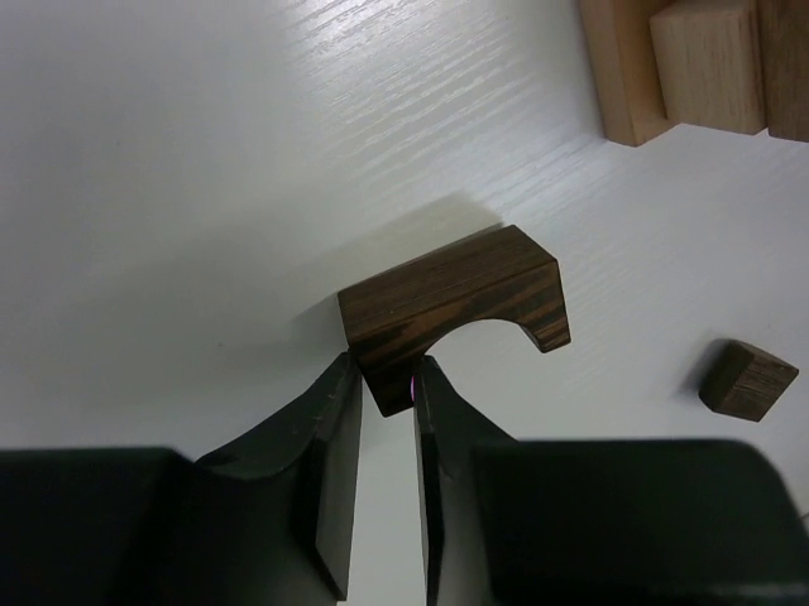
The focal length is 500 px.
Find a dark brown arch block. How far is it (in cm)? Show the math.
Position in the image: (498, 274)
Endpoints: (356, 356), (559, 274)
Apparent size = sqrt((559 - 356)^2 + (356 - 274)^2) = 219 px
Physical size ≈ 5.9 cm
Depth = focal length * physical size / apparent size = 500 * 5.9 / 219 = 13.5 cm
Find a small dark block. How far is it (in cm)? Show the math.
Position in the image: (746, 381)
Endpoints: (727, 415), (766, 352)
Apparent size = sqrt((766 - 727)^2 + (415 - 352)^2) = 74 px
Physical size ≈ 3.0 cm
Depth = focal length * physical size / apparent size = 500 * 3.0 / 74 = 20.3 cm
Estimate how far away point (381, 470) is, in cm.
4.0
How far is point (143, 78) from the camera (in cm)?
11.2
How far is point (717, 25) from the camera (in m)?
0.110
